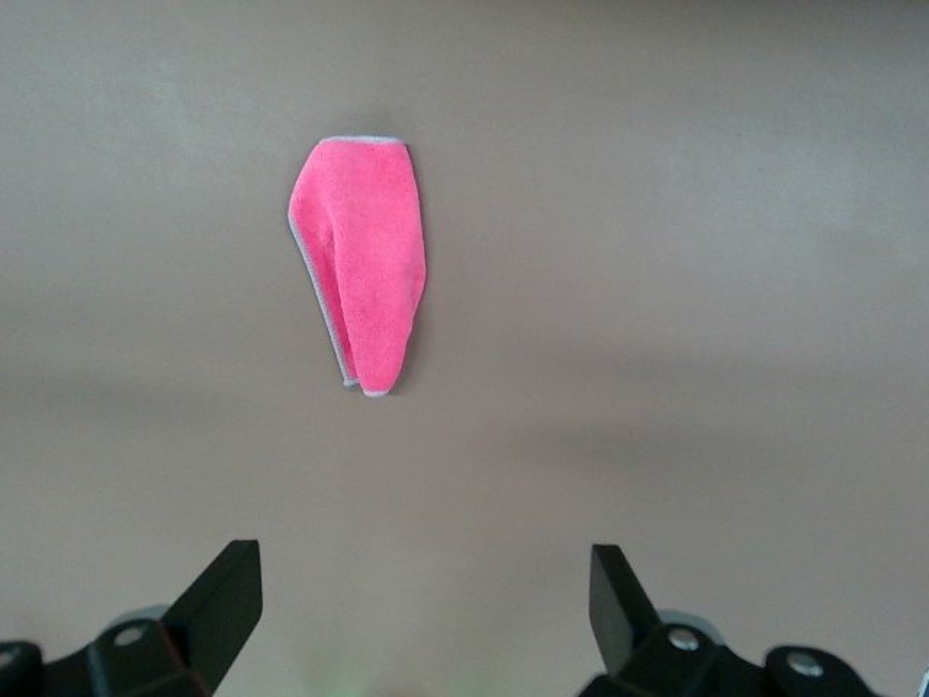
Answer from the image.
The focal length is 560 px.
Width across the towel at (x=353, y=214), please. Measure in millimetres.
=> 114 mm, roughly.
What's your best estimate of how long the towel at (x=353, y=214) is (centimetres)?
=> 24.5 cm.
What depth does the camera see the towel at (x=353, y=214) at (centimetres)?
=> 52.2 cm from the camera.
